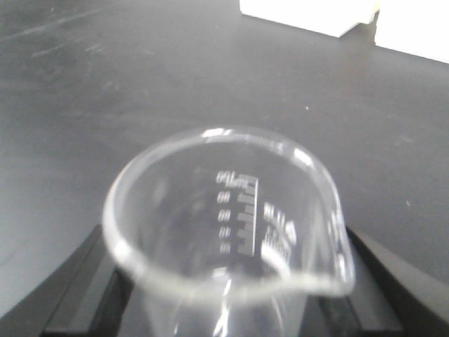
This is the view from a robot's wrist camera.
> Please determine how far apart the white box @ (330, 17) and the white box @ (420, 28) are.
3.6 inches
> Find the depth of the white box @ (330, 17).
14.6 inches
